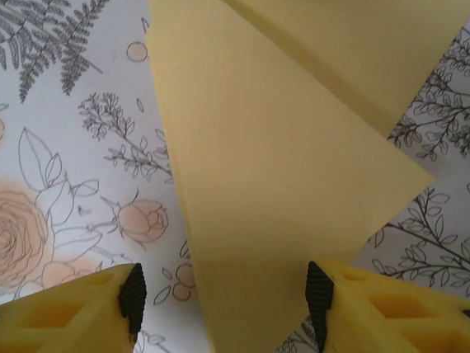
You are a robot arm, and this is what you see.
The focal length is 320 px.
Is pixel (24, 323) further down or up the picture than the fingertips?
Pixel (24, 323) is further down in the picture.
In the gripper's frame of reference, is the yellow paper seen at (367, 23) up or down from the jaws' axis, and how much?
In the wrist view, the vertical jog that puts the tool tip in line with the yellow paper seen at (367, 23) is 66 mm up.
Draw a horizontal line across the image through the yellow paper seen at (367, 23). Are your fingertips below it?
Yes.
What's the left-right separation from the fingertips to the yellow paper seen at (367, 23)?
The TCP must translate sideways to align with the yellow paper seen at (367, 23), by 53 mm right.
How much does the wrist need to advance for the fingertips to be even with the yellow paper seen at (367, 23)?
Depth-wise, along the approach, the yellow paper seen at (367, 23) lies in front of the fingers by 58 mm.
